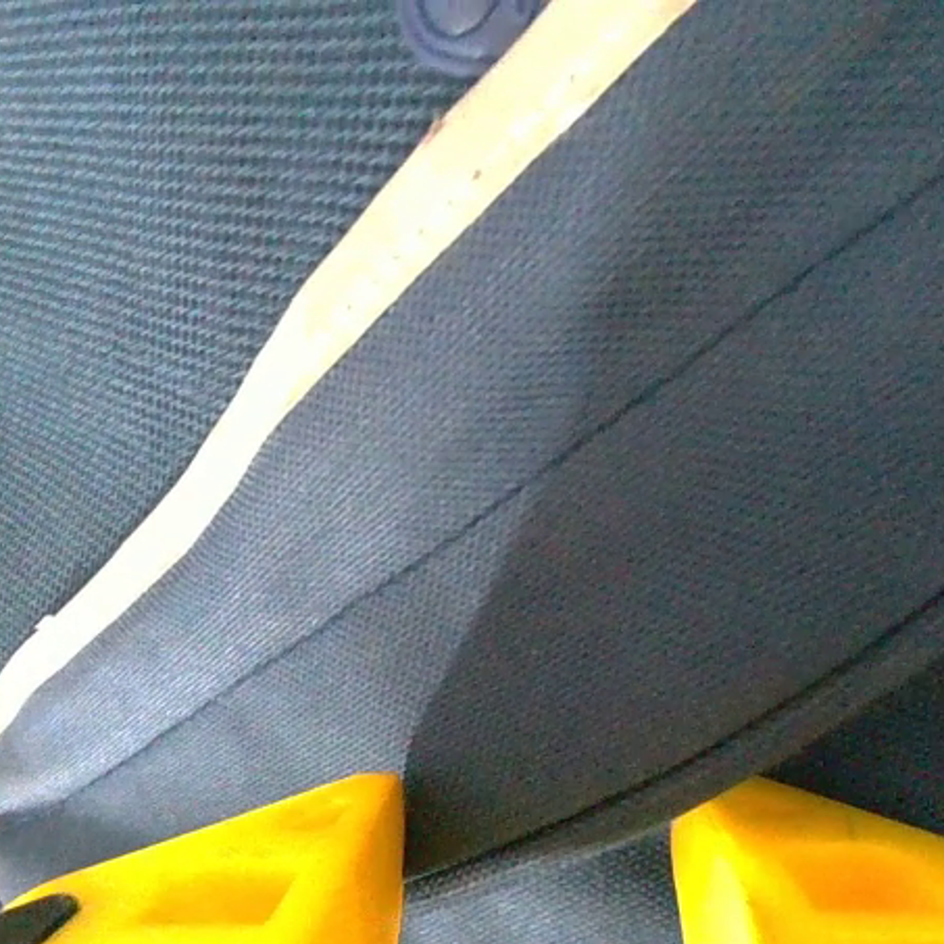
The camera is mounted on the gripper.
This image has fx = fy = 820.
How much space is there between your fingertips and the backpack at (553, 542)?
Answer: 33 mm
